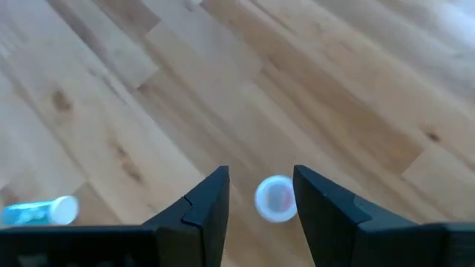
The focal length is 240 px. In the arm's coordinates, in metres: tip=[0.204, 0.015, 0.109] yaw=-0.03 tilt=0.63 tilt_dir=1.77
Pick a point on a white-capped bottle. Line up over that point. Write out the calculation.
White-capped bottle: at (275, 197)
Spot straight below the gripper: (271, 182)
Error right in the picture ≈ 0.002 m
Error up in the picture ≈ -0.010 m
Picture right, in the arm's axes = (cos(yaw), sin(yaw)) = (cos(-0.03), sin(-0.03)) = (1.000, -0.030)
Picture up, in the arm's axes = (-sin(yaw), cos(yaw)) = (0.030, 1.000)
Move = error right × picture right + error up × picture up = 0.002 × (1.000, -0.030) + (-0.010) × (0.030, 1.000) = (0.002, -0.010) m
New position = tip + move = (0.204, 0.015) + (0.002, -0.010) = (0.206, 0.005) m
Length of the move = √(0.002² + (-0.010)²) = 0.010 m
Lined up before the move (within 0.02 m)? 0.010 < 0.02, so yes
